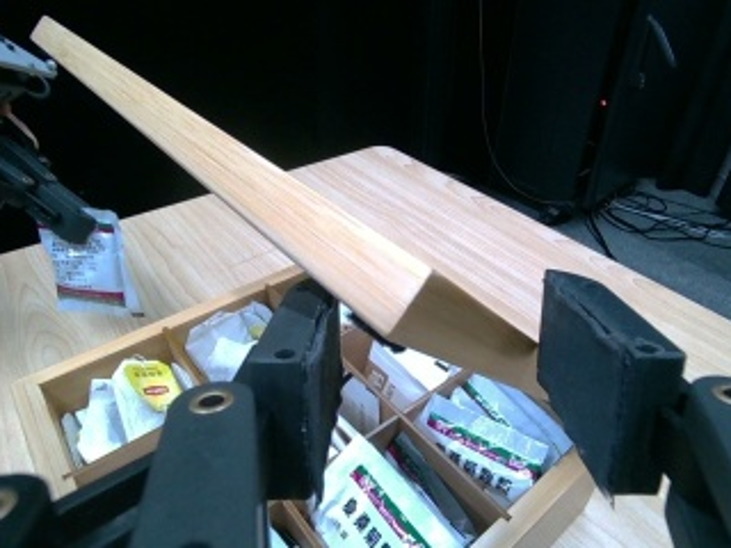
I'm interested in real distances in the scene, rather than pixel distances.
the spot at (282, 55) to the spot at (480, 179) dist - 97.6 centimetres.
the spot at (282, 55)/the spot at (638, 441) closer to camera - The spot at (638, 441).
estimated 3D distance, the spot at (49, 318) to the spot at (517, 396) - 38.4 centimetres.
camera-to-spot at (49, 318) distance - 42.8 centimetres.
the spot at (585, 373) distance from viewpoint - 8.0 centimetres.
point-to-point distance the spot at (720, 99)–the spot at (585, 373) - 226.8 centimetres.
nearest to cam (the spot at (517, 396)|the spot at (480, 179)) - The spot at (517, 396).
